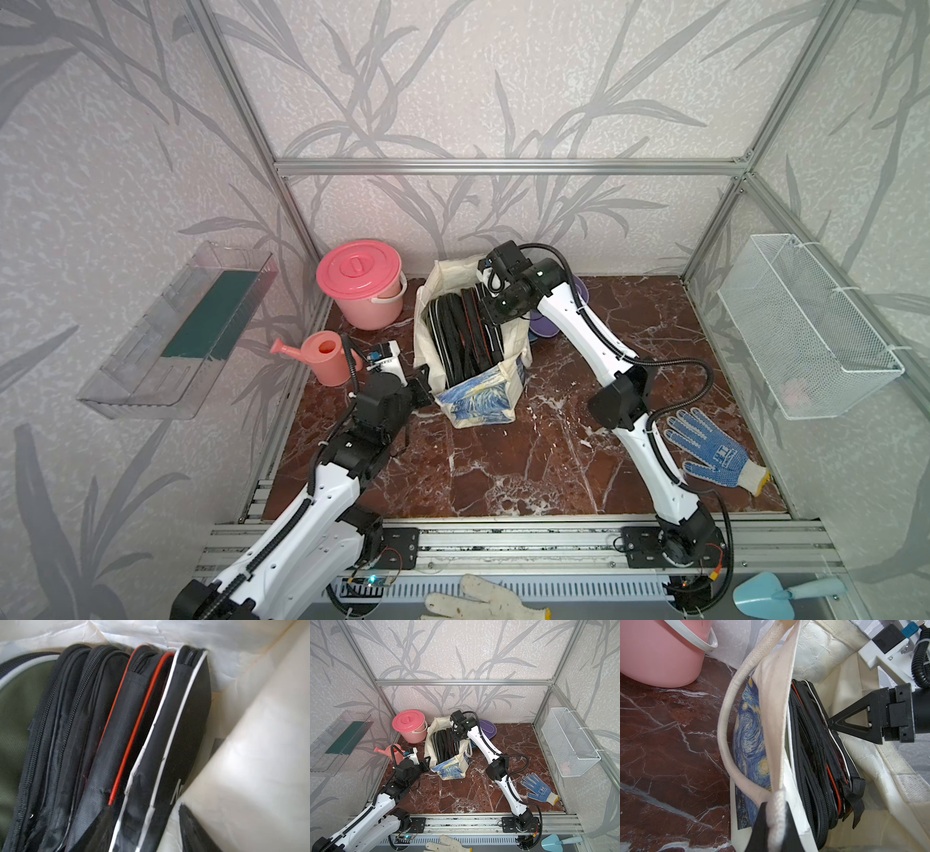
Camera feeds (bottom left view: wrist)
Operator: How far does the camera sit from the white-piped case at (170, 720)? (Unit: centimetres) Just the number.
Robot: 10.0
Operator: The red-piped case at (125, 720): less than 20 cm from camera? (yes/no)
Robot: yes
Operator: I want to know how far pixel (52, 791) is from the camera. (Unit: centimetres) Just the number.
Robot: 11.8
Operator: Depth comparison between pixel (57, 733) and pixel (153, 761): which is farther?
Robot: pixel (57, 733)
